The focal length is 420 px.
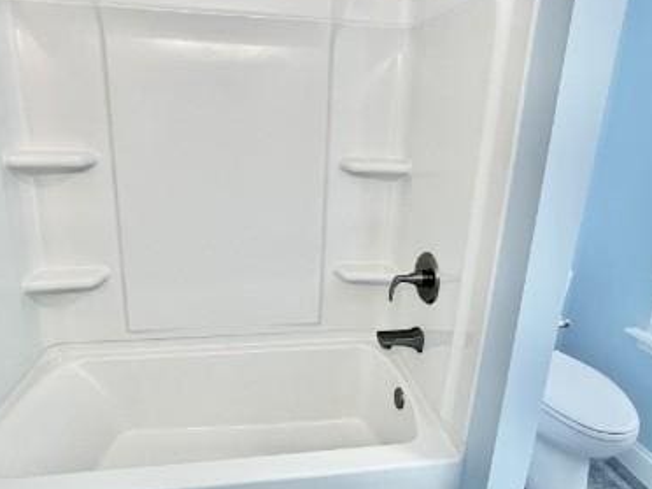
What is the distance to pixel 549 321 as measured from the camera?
100 cm

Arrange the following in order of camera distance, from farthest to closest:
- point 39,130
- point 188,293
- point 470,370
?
point 188,293 > point 39,130 > point 470,370

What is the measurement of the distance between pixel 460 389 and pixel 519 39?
90cm

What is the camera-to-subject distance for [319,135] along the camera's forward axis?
1.57m

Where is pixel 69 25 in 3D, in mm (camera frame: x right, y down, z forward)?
(-833, -710, 1320)

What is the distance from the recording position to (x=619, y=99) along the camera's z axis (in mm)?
1758

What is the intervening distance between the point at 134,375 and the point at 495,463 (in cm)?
126

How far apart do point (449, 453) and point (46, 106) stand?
165 cm

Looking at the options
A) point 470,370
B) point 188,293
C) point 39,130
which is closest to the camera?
point 470,370

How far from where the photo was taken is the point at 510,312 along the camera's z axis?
1.00 m

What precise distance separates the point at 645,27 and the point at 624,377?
1.40 metres

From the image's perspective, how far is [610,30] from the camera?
0.81m

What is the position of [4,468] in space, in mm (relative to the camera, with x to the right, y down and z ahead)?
(-867, 600, 1144)

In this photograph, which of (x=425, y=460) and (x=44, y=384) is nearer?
(x=425, y=460)

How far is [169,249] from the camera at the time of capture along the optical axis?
1584 mm

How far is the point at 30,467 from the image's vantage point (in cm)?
125

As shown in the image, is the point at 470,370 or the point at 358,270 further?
the point at 358,270

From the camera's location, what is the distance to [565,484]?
4.95 ft

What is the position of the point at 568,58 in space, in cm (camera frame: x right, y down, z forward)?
(47, -36, 81)

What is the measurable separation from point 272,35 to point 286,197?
0.57m

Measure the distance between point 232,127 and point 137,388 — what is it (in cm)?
105

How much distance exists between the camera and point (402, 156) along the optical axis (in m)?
1.64
